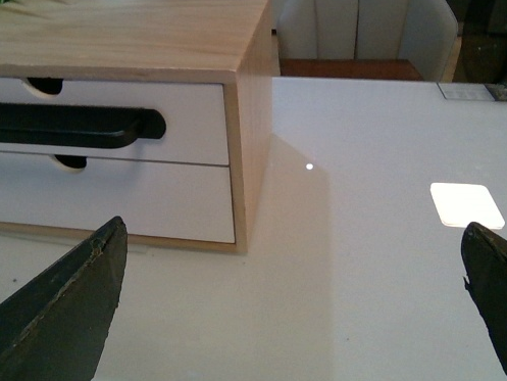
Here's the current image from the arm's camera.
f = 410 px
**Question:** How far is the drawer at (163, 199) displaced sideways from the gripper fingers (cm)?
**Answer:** 10.4 cm to the left

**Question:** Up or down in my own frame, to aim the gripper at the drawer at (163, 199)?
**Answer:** Down

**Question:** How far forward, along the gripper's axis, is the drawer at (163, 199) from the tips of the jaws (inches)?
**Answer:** Approximately 9.6 in

